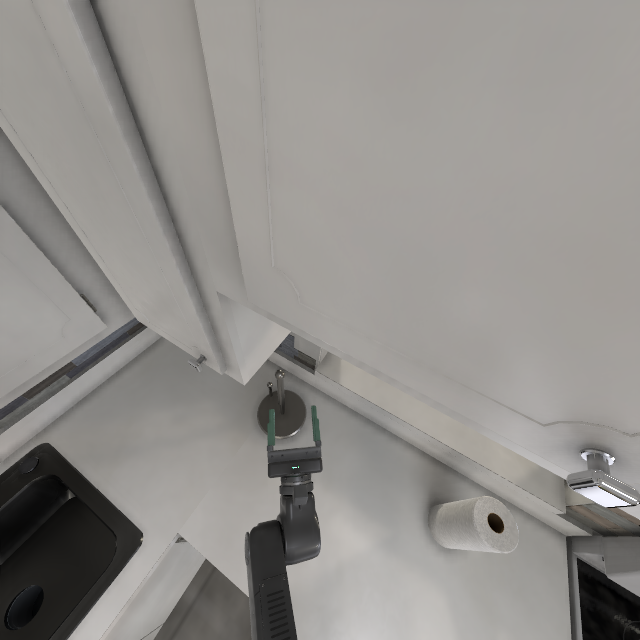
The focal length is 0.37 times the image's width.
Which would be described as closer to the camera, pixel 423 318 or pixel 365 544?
pixel 423 318

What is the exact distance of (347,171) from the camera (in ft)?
0.481

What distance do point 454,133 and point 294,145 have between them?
87 millimetres

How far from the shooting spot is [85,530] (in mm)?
869

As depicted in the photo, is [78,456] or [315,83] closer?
[315,83]

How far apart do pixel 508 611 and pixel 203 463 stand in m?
0.994

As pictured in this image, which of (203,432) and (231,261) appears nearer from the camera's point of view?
(231,261)

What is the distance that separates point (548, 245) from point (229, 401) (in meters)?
1.076

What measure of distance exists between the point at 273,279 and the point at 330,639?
953 mm

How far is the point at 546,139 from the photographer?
0.100 meters

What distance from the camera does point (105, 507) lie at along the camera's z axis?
0.780 metres

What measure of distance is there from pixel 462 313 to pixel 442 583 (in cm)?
99.4

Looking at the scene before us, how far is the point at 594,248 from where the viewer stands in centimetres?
11.4

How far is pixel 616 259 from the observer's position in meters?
0.113

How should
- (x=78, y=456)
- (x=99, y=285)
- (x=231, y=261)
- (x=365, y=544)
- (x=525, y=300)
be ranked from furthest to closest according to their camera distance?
(x=78, y=456) → (x=365, y=544) → (x=99, y=285) → (x=231, y=261) → (x=525, y=300)

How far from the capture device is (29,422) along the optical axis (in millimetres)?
851

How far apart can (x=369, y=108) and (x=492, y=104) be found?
52 millimetres

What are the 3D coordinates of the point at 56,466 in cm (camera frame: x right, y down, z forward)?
(-85.3, 47.4, 83.4)

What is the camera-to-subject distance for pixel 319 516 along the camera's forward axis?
81.7cm

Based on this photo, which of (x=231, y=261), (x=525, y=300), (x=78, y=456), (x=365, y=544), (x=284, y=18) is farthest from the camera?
(x=78, y=456)

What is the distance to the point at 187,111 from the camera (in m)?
0.197

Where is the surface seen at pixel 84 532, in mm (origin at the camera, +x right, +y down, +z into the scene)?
(-791, 714, 866)

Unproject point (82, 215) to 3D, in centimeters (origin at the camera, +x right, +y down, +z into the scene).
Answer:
(-35.4, -15.6, 38.4)
